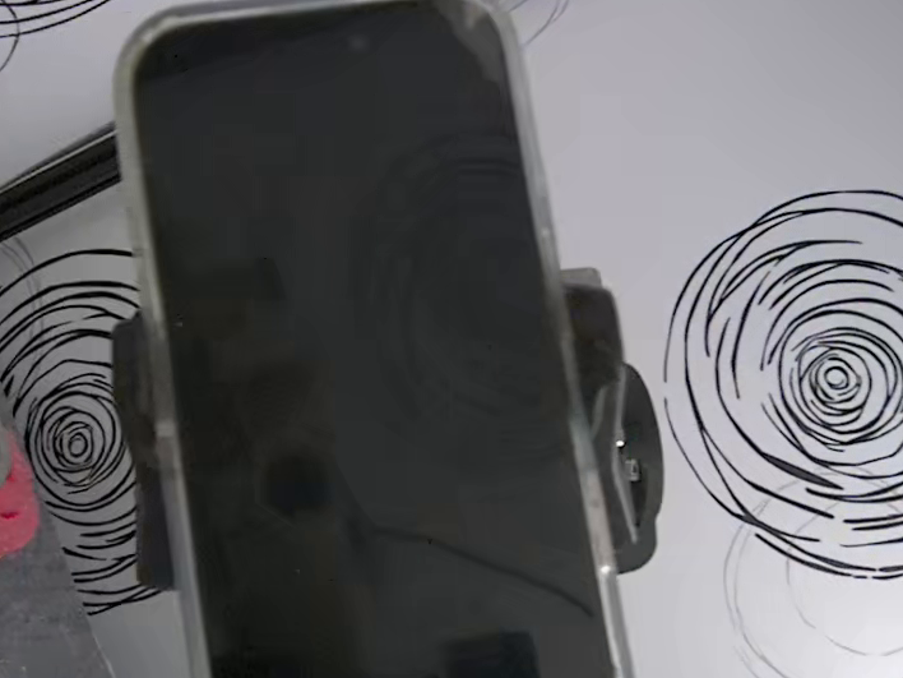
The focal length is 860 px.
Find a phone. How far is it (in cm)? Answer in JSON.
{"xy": [376, 453], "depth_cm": 15.4}
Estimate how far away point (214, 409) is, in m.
0.154
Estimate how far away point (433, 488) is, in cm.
15.4
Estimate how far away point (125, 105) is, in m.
0.157
